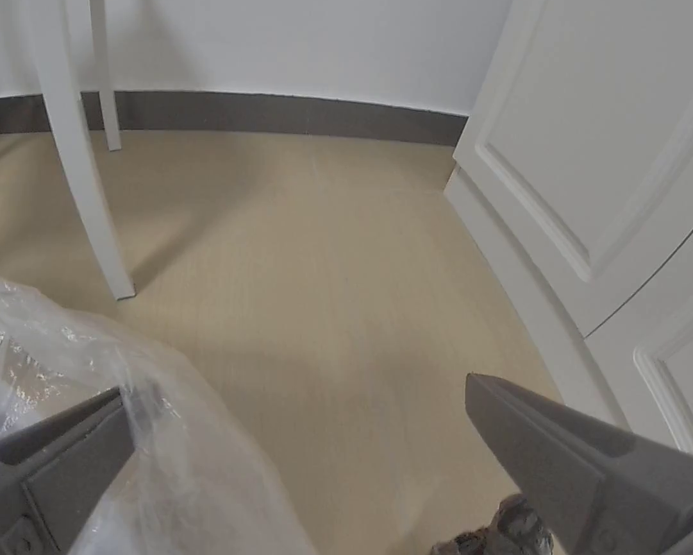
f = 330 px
Prompt: In this picture, how far from the camera is the point at (x=532, y=158)? Use millimeters. No need to be exact. Format: JSON
Response: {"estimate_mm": 428}

Prompt: Give me the range from the camera to the point at (x=233, y=201). Use millimeters. No need to be exact. Format: JSON
Response: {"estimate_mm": 522}

Prompt: Report the depth value at the point at (x=25, y=196). Use millimeters. No need to be exact. Format: JSON
Response: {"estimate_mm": 403}

Prompt: Tell me how far into the scene the point at (x=561, y=156) sits, measured from the camera. Use millimeters. No need to be exact. Format: JSON
Response: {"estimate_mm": 380}

